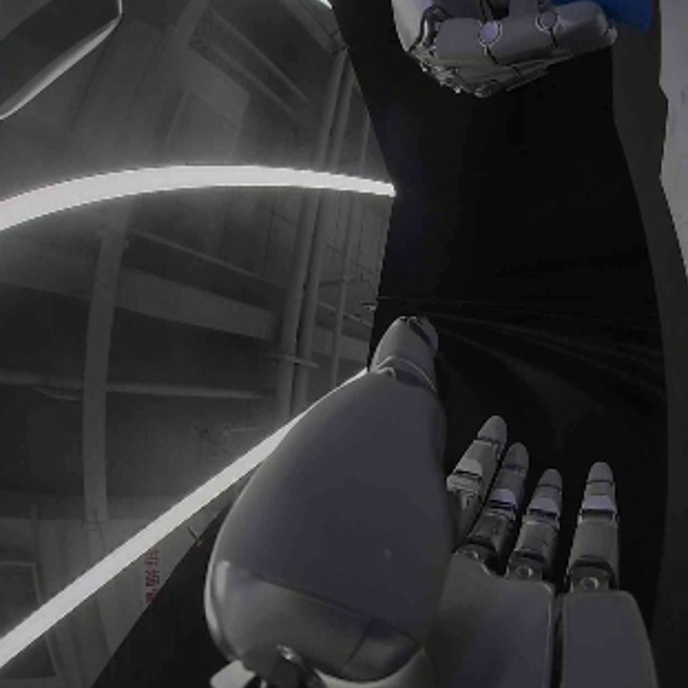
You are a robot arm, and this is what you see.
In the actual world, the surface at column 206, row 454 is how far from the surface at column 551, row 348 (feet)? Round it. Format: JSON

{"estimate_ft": 8}

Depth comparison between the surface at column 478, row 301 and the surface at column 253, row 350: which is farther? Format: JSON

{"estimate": "surface at column 253, row 350"}

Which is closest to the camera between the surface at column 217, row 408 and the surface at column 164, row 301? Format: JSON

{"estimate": "surface at column 164, row 301"}

